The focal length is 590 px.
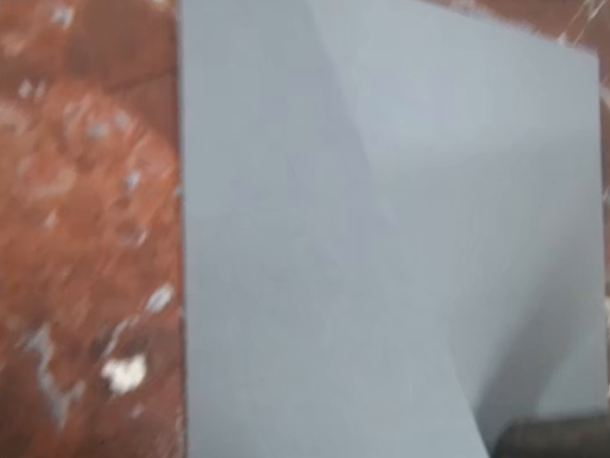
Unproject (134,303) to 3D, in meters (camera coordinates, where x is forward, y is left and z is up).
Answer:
(0.095, 0.028, -0.012)

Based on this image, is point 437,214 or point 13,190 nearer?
point 13,190

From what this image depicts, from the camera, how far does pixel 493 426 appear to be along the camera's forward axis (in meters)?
0.13

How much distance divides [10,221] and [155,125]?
0.090 ft

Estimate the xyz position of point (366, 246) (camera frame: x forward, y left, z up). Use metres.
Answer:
(0.118, -0.012, -0.004)

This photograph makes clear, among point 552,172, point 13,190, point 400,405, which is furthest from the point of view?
point 552,172

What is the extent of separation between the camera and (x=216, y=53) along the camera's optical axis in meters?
0.11

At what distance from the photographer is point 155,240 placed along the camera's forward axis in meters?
0.10

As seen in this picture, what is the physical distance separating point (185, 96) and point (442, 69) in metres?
0.06

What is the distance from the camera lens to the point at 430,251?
0.13m

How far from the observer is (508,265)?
0.451ft

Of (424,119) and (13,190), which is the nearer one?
(13,190)

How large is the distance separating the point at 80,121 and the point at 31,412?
4.3cm

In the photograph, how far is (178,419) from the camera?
0.10 metres

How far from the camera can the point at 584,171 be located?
0.512 ft

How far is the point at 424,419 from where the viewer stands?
0.12 m

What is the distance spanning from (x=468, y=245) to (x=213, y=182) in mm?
60

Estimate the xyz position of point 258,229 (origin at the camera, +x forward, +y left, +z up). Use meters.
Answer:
(0.107, 0.009, -0.001)

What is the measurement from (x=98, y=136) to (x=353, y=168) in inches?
1.91

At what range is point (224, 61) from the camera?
108 mm

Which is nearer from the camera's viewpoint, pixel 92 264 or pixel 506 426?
pixel 92 264

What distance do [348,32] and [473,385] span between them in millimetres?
74

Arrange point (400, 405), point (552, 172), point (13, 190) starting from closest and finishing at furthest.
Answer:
point (13, 190)
point (400, 405)
point (552, 172)
